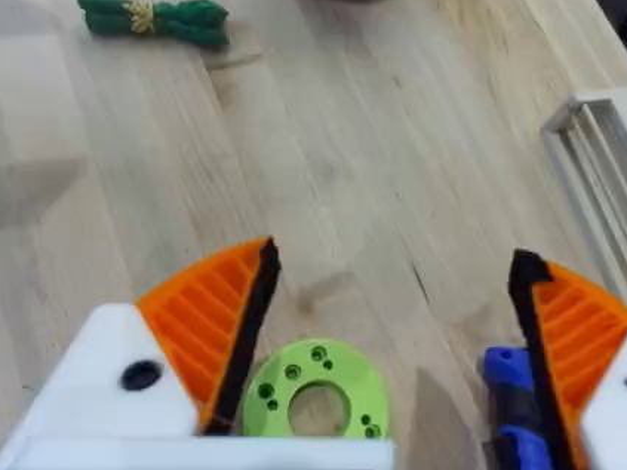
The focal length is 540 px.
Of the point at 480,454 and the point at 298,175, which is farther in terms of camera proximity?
the point at 298,175

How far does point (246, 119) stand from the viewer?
416 millimetres

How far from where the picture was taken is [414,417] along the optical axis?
0.351 metres

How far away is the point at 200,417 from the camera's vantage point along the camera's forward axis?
147 mm

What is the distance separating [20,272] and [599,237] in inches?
16.19

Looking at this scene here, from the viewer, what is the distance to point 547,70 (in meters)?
0.486

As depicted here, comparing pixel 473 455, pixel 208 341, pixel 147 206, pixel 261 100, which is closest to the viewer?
pixel 208 341

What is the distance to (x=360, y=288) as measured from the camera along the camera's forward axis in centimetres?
37.9

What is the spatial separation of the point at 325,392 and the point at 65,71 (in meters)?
0.288

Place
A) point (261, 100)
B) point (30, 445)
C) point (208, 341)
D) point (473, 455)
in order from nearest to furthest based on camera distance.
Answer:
1. point (30, 445)
2. point (208, 341)
3. point (473, 455)
4. point (261, 100)

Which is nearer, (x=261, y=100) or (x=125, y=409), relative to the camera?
(x=125, y=409)

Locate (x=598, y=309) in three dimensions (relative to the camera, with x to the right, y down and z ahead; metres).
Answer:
(0.092, 0.024, 0.166)

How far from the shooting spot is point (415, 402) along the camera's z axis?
0.355 metres

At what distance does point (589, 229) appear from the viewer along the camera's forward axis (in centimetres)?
41.9

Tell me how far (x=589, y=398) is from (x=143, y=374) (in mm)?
124

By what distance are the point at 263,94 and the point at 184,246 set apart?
0.448 ft

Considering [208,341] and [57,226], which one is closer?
[208,341]

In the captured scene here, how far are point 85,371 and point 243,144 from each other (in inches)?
10.73

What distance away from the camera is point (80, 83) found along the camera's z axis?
1.335ft

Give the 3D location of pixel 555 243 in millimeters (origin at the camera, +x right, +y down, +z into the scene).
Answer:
(194, 7, 416)

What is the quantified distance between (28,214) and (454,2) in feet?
1.296

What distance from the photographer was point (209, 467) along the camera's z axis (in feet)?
0.388

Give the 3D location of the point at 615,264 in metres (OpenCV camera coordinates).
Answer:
(0.241, 0.024, 0.406)
